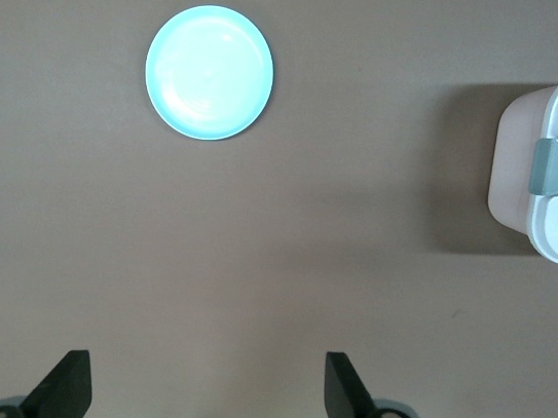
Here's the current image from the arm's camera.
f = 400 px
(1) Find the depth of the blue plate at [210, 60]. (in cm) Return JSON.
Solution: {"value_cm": 58.2}
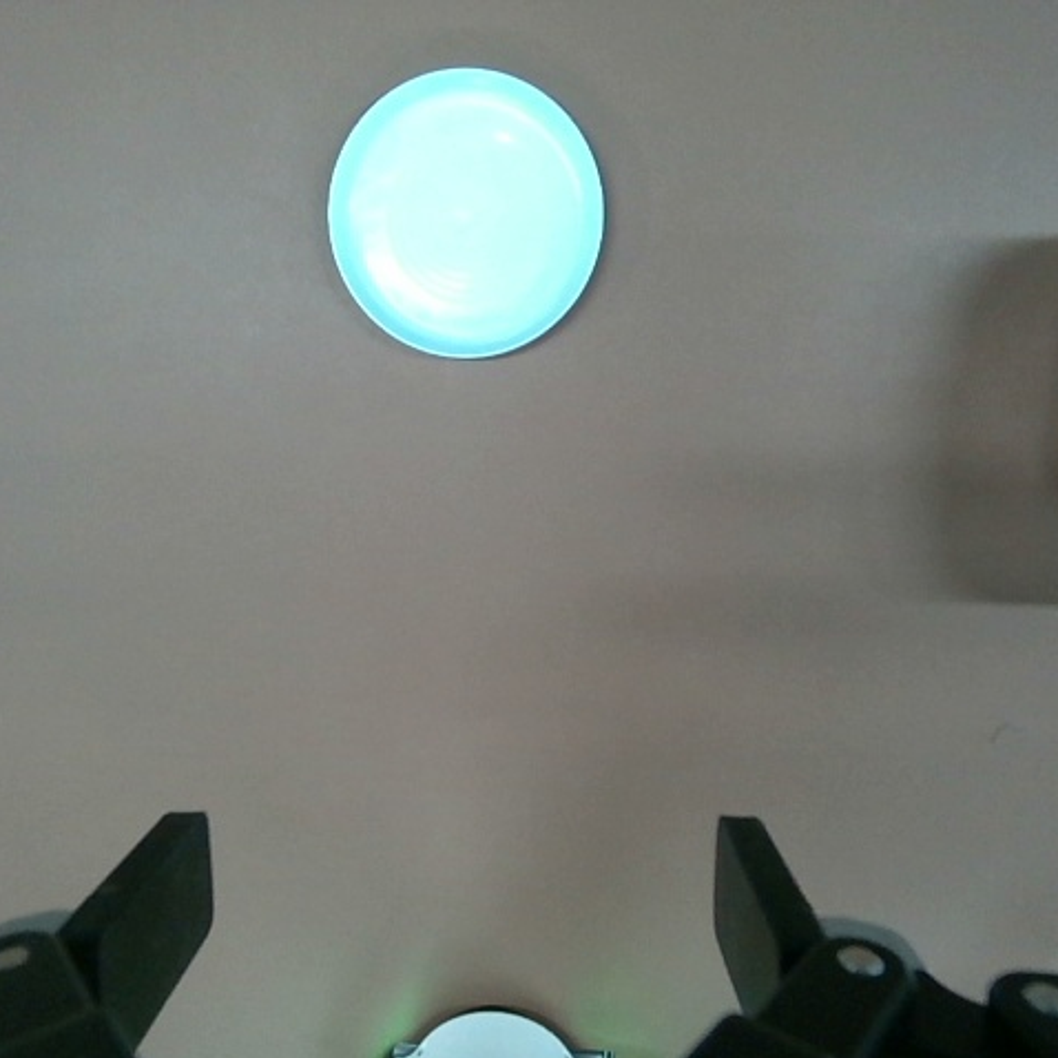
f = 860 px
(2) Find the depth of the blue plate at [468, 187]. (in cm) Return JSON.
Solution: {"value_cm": 58.2}
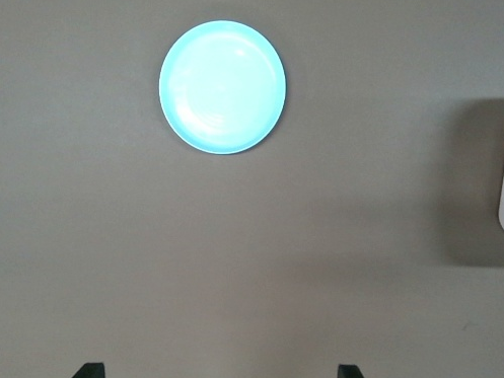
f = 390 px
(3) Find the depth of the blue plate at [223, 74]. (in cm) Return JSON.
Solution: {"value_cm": 57.9}
